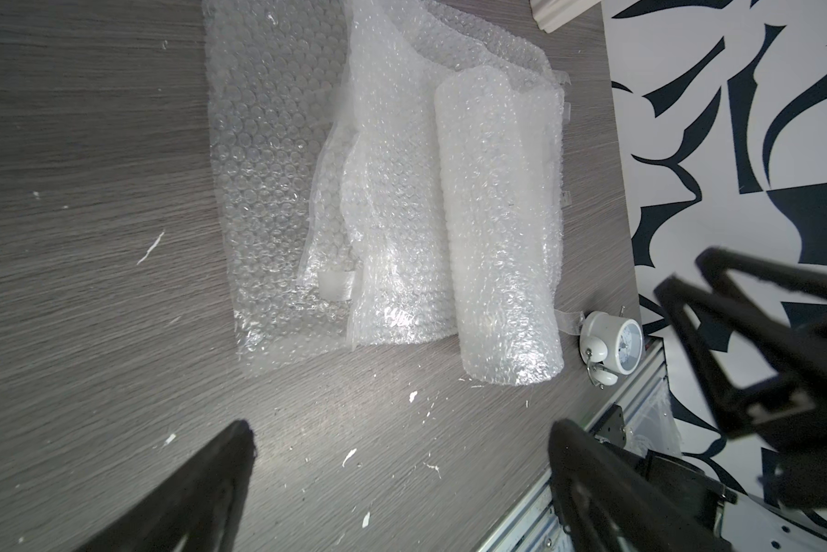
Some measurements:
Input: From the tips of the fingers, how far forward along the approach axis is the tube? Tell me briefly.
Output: Roughly 0.190 m.
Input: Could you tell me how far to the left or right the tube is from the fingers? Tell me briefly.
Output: Should be 0.087 m right.
